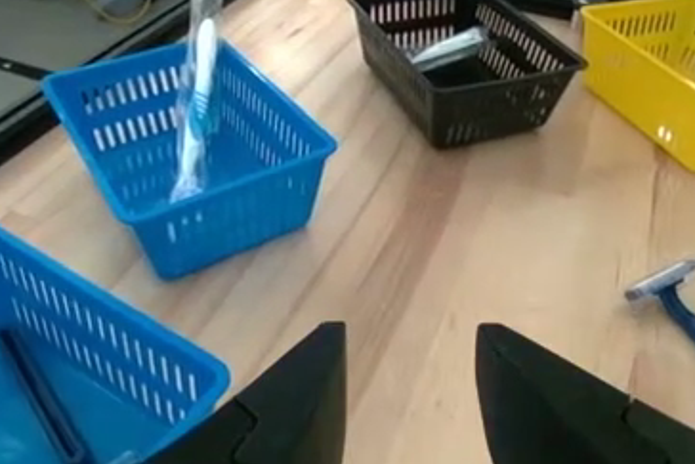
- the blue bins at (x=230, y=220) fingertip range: 8.5in
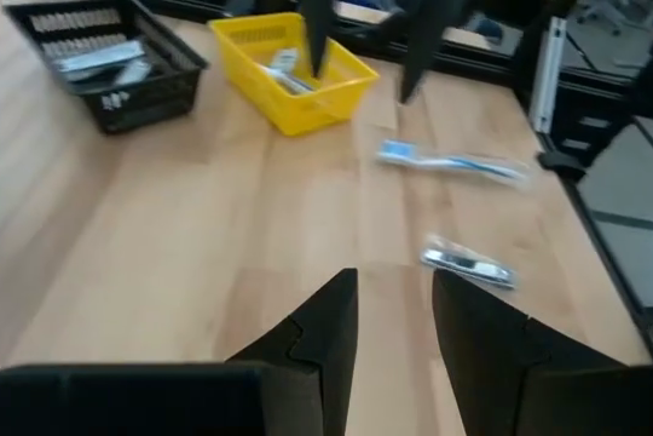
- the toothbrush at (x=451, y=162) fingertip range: 12.9in
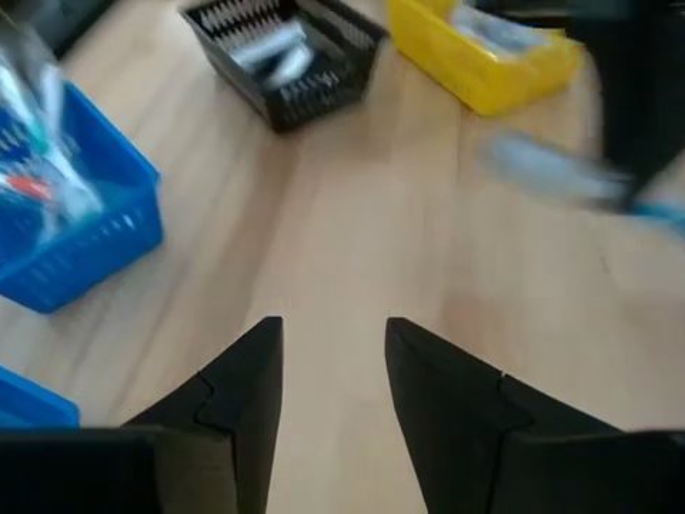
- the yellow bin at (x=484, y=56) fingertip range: 10.8in
